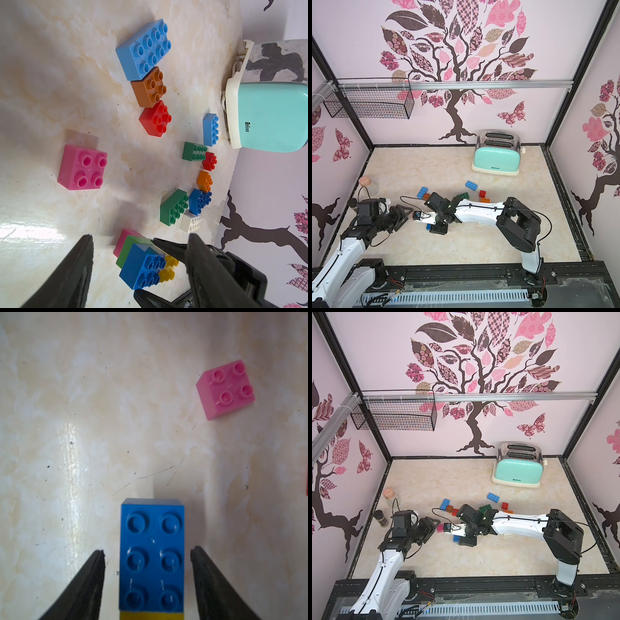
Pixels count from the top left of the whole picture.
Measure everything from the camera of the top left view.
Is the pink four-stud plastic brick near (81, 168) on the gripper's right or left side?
left

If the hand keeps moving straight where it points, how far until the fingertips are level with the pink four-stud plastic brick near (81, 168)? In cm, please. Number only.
5.2

